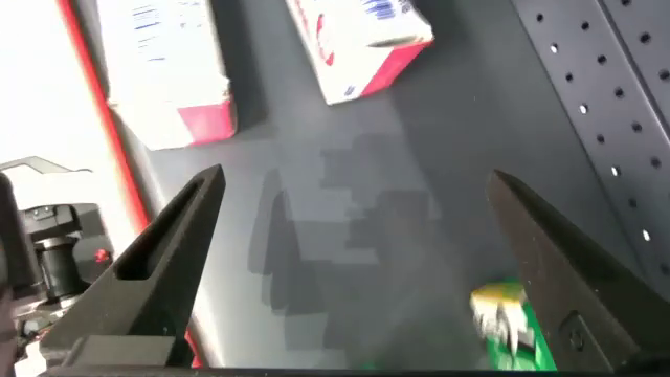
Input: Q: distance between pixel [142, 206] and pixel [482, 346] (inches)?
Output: 8.8 inches.
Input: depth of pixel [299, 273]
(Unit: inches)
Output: 8.2 inches.
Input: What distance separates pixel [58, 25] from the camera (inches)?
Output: 7.9 inches.
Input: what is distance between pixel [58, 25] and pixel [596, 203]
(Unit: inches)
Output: 14.7 inches.
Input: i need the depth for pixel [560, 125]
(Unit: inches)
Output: 10.0 inches.
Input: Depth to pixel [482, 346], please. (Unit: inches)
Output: 8.5 inches.
